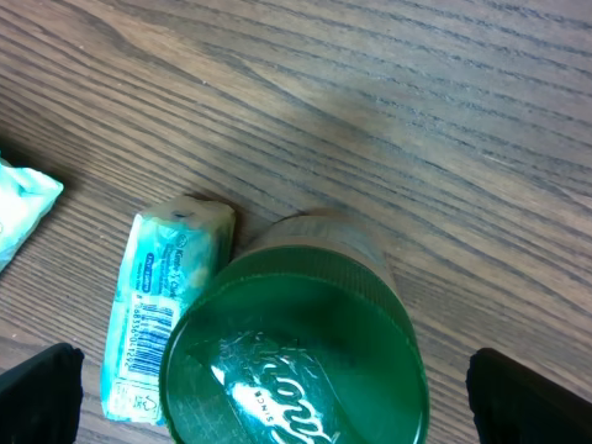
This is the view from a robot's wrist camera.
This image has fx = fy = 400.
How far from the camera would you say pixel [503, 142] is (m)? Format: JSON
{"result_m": 0.158}

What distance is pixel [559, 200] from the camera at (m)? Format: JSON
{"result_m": 0.159}

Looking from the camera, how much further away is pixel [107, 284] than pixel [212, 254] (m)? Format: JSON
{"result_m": 0.053}

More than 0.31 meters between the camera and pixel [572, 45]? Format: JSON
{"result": false}

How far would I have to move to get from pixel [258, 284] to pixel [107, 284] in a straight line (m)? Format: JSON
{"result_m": 0.130}

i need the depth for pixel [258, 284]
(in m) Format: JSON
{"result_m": 0.090}

